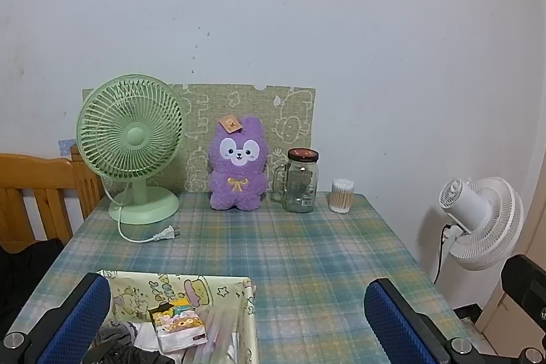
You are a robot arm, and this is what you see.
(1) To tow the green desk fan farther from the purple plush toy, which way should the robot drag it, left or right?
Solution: Left.
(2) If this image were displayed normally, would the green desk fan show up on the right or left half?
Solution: Left.
